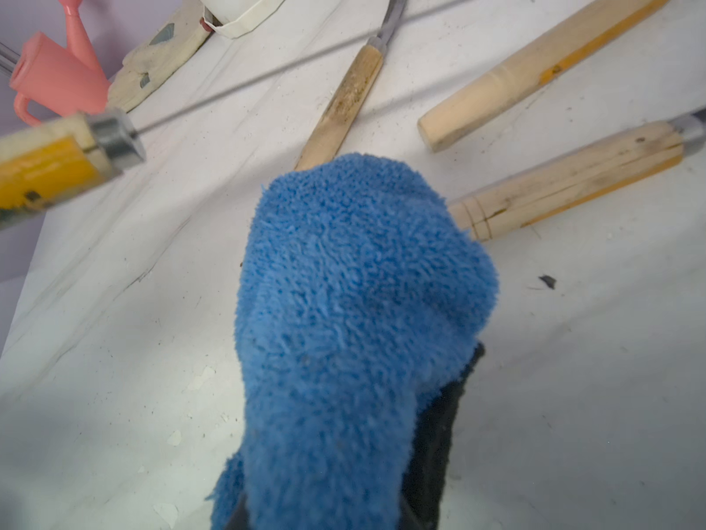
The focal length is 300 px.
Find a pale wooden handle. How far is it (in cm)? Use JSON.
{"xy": [604, 19], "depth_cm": 15.1}
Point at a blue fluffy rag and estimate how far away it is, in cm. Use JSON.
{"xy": [369, 289], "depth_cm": 6.2}
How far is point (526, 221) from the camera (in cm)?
14.4
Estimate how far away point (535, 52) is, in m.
0.16
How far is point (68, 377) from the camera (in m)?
0.36
